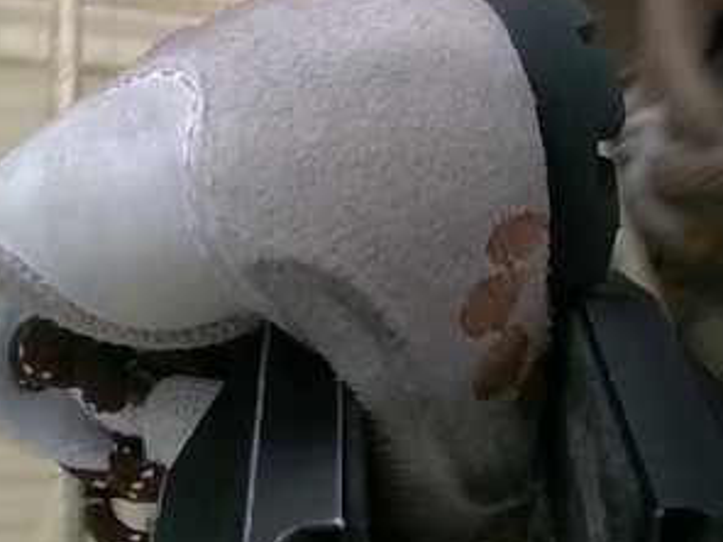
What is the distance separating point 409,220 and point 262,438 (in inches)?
0.73

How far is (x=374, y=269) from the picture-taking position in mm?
68

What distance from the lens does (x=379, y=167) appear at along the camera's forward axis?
67 mm

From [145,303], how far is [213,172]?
1.3 cm

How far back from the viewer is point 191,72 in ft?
0.232

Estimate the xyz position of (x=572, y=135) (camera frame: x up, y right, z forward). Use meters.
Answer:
(0.011, 0.017, 0.075)

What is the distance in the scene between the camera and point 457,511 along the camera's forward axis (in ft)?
0.267

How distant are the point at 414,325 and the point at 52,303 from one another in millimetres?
30

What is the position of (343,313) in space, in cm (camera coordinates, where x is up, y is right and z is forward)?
(-0.3, -0.1, 6.9)

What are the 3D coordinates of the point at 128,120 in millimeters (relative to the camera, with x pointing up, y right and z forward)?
(11, -17, 71)

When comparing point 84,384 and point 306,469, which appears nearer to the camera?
point 306,469

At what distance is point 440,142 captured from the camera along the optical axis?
6.8 cm

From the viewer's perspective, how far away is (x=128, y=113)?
0.071 metres

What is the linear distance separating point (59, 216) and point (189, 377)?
0.070ft

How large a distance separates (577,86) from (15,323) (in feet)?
0.178

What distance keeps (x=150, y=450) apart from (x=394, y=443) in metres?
0.030

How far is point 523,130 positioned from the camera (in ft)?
0.237

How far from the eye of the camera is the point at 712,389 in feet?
0.230

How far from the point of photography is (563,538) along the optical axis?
7.8 cm
